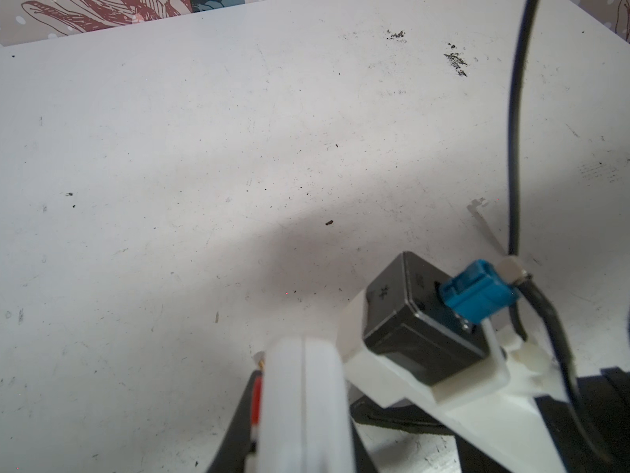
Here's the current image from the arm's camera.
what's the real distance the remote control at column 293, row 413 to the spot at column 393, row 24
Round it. 20 inches
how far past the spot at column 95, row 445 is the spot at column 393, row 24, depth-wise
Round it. 9 inches
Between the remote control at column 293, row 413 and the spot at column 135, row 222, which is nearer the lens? the remote control at column 293, row 413
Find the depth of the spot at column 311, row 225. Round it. 10 inches
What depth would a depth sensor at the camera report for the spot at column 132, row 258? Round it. 9 inches
